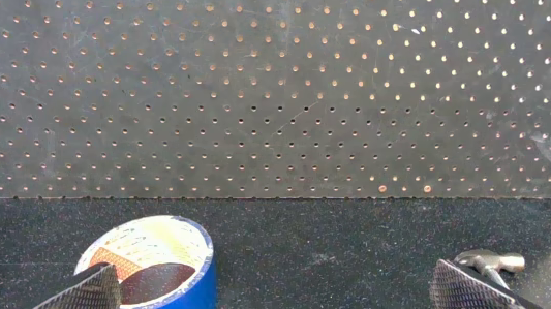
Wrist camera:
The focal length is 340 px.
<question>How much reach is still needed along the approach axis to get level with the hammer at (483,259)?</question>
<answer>About 143mm</answer>
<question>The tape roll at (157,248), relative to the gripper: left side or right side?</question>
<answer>Left</answer>
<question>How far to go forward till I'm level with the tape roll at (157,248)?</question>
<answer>About 140mm</answer>
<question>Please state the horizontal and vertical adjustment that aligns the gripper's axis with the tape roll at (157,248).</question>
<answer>102mm left, 123mm down</answer>
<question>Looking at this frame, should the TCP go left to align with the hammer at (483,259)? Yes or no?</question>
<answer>No</answer>
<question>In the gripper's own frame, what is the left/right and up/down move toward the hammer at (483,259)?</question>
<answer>173mm right, 134mm down</answer>
